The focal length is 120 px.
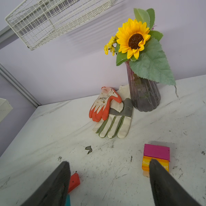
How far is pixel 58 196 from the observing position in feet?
0.264

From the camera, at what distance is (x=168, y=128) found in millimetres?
341

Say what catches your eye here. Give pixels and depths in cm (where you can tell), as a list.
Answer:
- red block [74,181]: 34.6 cm
- tower [156,156]

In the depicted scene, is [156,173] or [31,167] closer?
[156,173]

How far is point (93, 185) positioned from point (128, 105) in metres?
0.268

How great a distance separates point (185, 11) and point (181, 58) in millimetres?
140

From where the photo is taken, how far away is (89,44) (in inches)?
18.30

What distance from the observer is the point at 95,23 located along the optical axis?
406mm

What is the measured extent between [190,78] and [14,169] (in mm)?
787

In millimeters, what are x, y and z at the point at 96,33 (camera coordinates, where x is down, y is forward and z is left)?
(-244, 430, 25)

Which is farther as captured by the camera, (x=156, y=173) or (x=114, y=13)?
(x=114, y=13)

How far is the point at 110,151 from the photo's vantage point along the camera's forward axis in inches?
14.65

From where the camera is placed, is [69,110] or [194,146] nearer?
[194,146]

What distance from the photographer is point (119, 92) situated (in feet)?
1.740

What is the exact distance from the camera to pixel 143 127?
0.378 metres

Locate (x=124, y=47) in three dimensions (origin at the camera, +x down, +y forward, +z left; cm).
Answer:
(-11.0, 24.1, -4.6)

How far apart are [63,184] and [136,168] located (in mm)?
275

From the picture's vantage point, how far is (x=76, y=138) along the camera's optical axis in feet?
1.556
